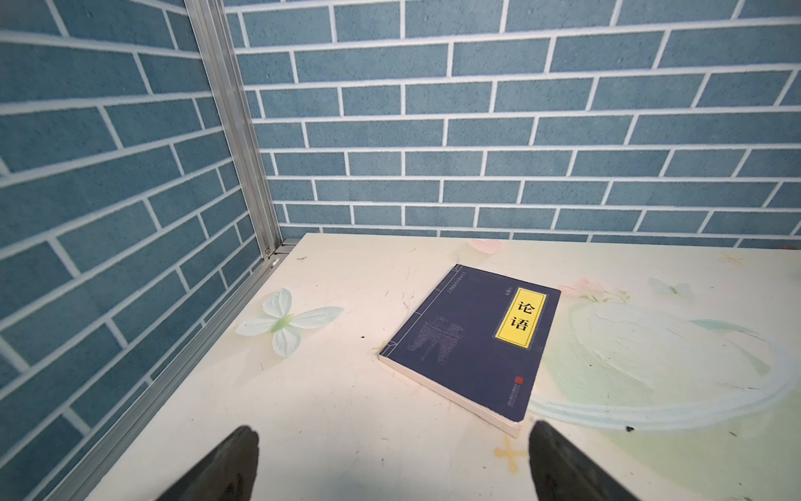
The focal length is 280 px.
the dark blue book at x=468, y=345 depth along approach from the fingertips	144 mm.
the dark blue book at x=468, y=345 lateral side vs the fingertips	Right.
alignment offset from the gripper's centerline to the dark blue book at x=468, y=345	Right 72 mm; down 97 mm.
